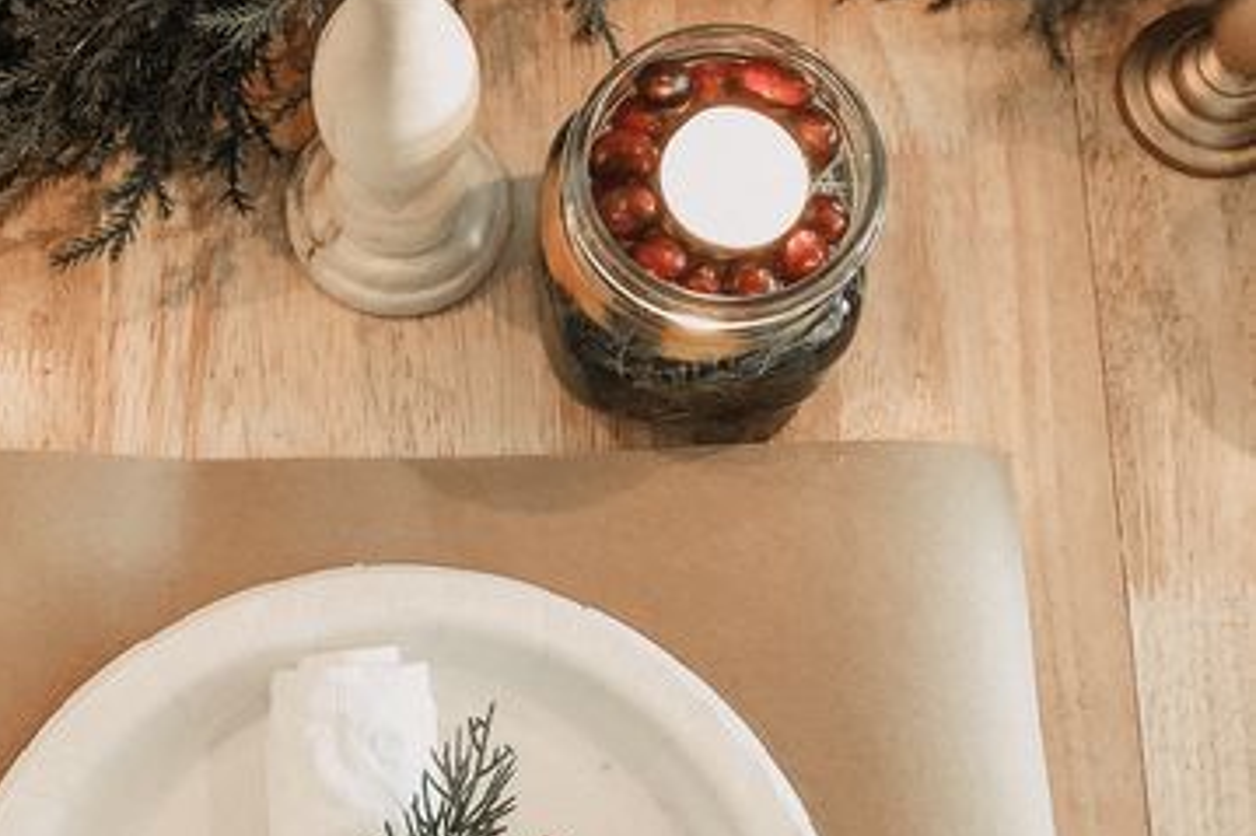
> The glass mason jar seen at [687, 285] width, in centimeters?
~9.0 cm
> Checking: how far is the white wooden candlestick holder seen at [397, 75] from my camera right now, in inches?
~29.1 in
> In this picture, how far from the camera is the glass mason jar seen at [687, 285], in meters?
~0.754 m
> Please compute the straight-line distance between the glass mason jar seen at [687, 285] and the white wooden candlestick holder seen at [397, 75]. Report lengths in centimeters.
~9.5 cm
